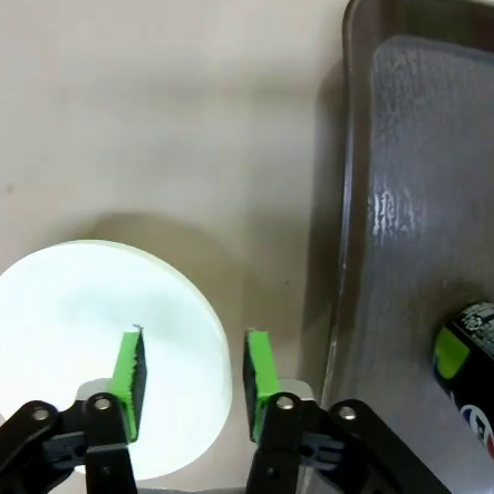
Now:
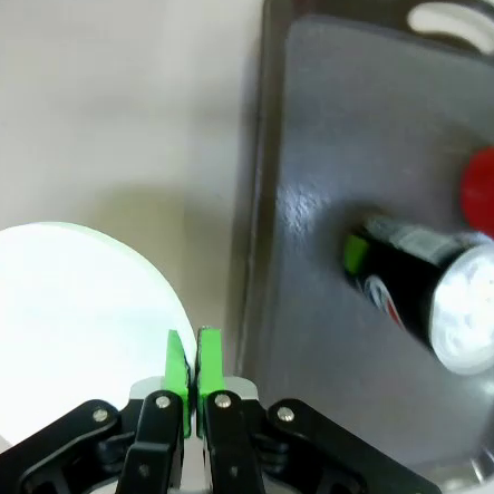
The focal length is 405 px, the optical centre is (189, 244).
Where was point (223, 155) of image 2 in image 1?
[292, 230]
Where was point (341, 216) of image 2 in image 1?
[435, 300]
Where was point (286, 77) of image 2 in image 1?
[372, 123]
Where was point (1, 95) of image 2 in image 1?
[1, 154]
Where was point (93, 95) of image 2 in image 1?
[117, 153]
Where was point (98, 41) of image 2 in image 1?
[119, 79]
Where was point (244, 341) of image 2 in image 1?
hidden
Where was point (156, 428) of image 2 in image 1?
on the gripper
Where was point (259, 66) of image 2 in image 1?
[337, 108]
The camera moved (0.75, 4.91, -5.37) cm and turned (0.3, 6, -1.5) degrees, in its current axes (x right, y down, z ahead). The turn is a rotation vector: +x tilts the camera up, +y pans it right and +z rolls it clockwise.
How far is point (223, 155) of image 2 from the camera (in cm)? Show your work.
Same point in image 1: (292, 230)
Lens distortion: small
Without the rotation = (292, 230) rotated by (-0.3, -6, 1.5) degrees = (248, 234)
Disparity in y = 234 − 155 = 79 px
Pixels from centre = 234 − 244 = -10 px
Depth = (focal length × move down − pixels from centre × move ahead) / disparity = (405 × 4.91 − (-10) × (-5.37)) / 79 = (1988.55 − 53.7) / 79 = 1934.85 / 79 = 24.5 cm
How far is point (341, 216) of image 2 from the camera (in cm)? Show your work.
Same point in image 1: (435, 300)
Lens distortion: too large to triangulate
Estimated depth ≈ 24.1 cm
